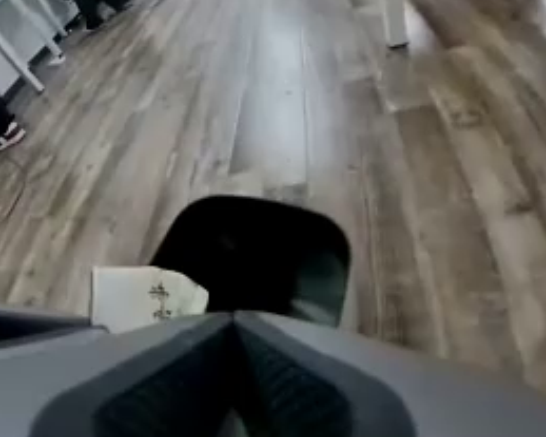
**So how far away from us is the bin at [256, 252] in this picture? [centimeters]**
39.8 centimeters, roughly.

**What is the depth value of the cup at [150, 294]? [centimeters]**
Looks like 20.2 centimeters.

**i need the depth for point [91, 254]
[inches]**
I'd estimate 29.9 inches.

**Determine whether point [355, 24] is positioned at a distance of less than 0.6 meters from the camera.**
No

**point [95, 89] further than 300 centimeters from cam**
No

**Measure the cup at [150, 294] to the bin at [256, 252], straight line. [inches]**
Best guess: 8.1 inches.

